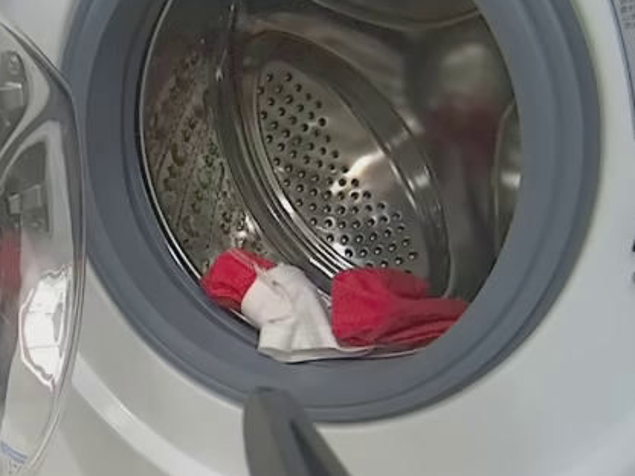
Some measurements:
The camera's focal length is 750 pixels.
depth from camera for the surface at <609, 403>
The camera is 41.2 centimeters from the surface at <609, 403>.

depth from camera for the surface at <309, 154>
The camera is 84.0 centimeters from the surface at <309, 154>.

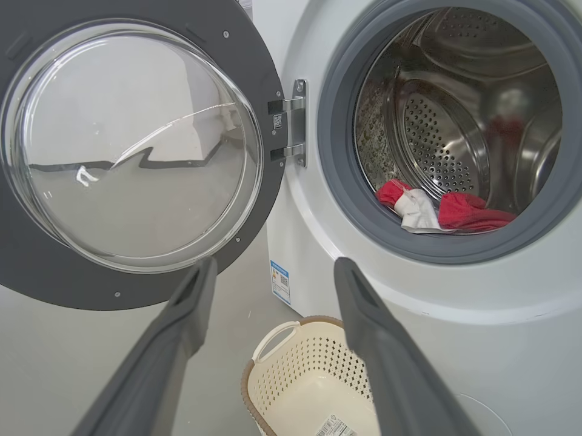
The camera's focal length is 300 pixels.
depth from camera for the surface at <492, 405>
The camera is 40.7 centimeters from the surface at <492, 405>.

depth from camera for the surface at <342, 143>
The camera is 49.9 centimeters from the surface at <342, 143>.

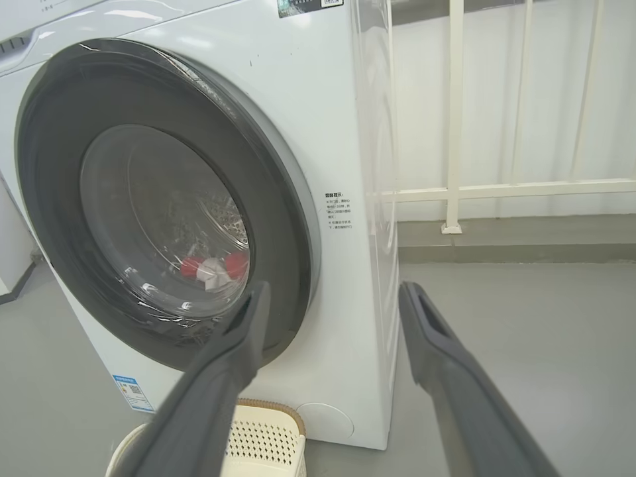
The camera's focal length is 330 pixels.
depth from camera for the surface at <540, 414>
The camera is 58.7 centimeters from the surface at <540, 414>.

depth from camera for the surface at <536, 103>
The camera is 100.6 centimeters from the surface at <536, 103>.

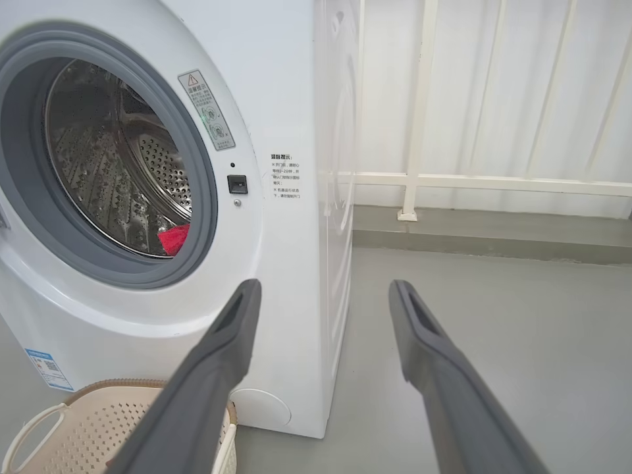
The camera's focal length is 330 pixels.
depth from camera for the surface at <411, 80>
The camera is 101.9 centimeters from the surface at <411, 80>.

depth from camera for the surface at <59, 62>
The camera is 39.2 centimeters from the surface at <59, 62>.

